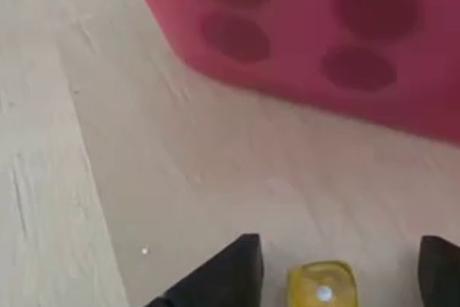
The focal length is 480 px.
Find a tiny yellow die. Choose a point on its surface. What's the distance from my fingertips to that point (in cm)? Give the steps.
Where the fingertips would meet: pixel (347, 260), depth ≈ 10.9 cm
Tiny yellow die: pixel (321, 287), depth ≈ 10.4 cm
Ahead = object depth - fingertip depth = 10.4 - 10.9 = -0.5 cm
Right of the fingertips ≈ -0.6 cm
Down from the fingertips ≈ 0.5 cm
Total distance = √(ahead² + right² + down²) = √((-0.5)² + (-0.6)² + 0.5²) = 0.9 cm
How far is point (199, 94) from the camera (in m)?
0.129
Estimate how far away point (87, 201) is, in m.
0.115
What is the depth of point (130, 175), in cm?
11.9
